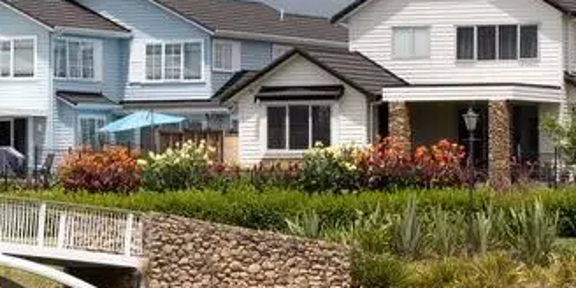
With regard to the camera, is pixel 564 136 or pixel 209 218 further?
pixel 564 136

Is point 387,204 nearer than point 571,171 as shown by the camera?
Yes

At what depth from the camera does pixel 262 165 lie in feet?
258

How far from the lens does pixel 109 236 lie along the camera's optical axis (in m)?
52.7

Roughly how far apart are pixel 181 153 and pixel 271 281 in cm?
1863

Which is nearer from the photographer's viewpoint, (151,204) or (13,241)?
(13,241)

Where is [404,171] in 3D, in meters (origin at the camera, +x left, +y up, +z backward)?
(-3.19, -0.75, -68.24)

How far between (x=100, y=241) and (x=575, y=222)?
618 inches

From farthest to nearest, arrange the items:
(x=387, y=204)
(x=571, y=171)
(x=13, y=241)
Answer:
(x=571, y=171), (x=387, y=204), (x=13, y=241)

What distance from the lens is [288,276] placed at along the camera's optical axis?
54.1m

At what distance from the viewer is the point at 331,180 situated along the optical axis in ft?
225

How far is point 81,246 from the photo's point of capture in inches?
2056

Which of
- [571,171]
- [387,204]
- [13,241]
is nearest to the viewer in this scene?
[13,241]

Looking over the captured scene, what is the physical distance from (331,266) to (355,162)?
14849 mm

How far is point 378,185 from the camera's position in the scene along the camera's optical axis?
224 ft

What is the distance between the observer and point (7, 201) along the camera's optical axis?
5150cm

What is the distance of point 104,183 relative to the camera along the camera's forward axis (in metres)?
71.7

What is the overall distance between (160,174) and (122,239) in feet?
60.2

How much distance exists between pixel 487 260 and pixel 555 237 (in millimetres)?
5390

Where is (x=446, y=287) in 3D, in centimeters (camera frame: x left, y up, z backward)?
(-346, -311, -5420)

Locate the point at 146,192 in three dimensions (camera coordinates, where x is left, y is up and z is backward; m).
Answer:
(3.98, -1.36, -70.09)

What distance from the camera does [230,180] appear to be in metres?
71.2

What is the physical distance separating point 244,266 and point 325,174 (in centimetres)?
1514
